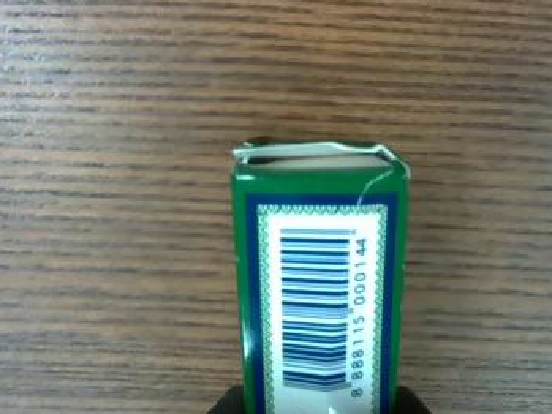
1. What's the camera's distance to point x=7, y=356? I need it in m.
~0.12 m
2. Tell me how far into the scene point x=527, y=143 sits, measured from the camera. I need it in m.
~0.10 m
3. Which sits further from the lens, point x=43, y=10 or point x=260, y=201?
point x=43, y=10
